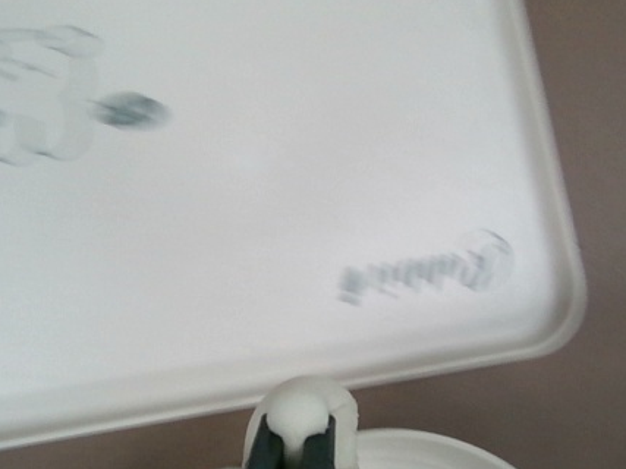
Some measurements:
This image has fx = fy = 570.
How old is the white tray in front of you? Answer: Can't tell from the photo.
camera to the point at 113,393 distance pls
Round it. Answer: The depth is 24 centimeters.
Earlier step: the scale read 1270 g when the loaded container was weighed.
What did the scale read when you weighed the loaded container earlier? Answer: The scale read 1270 g.
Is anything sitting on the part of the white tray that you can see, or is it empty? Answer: The visible part of the tray is empty, with only printed markings on it.
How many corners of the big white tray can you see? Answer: Just one.
